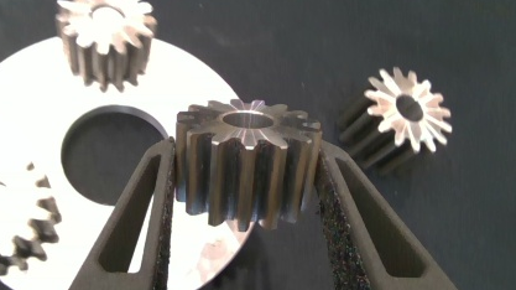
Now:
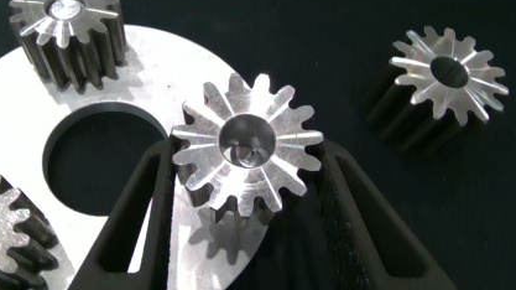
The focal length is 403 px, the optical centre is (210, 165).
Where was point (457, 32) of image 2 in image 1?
[417, 75]
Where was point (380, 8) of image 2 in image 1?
[357, 43]
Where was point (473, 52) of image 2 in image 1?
[428, 94]
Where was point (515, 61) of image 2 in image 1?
[458, 103]
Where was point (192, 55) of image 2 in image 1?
[201, 66]
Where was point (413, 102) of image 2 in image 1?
[380, 129]
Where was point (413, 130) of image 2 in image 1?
[377, 151]
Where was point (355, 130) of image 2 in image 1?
hidden
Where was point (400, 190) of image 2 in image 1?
hidden
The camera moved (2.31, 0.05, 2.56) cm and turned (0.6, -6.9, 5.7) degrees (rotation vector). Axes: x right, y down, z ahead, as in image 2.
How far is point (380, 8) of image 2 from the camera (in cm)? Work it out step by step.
Match in image 1: (357, 43)
Lens distortion: small
With the camera's turn undone = (357, 43) rotated by (-0.6, 6.9, -5.7) degrees = (400, 24)
Shift in x = 400 - 380 = 20 px
Pixels from centre = 400 - 210 = 190 px
Depth = (focal length * move right - pixels from centre * move ahead) / shift = (403 * 2.31 - 190 * 2.56) / 20 = (930.93 - 486.4) / 20 = 444.53 / 20 = 22.2 cm
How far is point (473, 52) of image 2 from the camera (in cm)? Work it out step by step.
Match in image 1: (428, 94)
Lens distortion: small
With the camera's turn undone = (428, 94) rotated by (-0.6, 6.9, -5.7) degrees = (486, 68)
Shift in y = 68 - 52 = 16 px
Pixels from centre = 68 - 165 = -97 px
Depth = (focal length * move down - pixels from centre * move ahead) / shift = (403 * 0.05 - (-97) * 2.56) / 16 = (20.15 - (-248.32)) / 16 = 268.47 / 16 = 16.8 cm
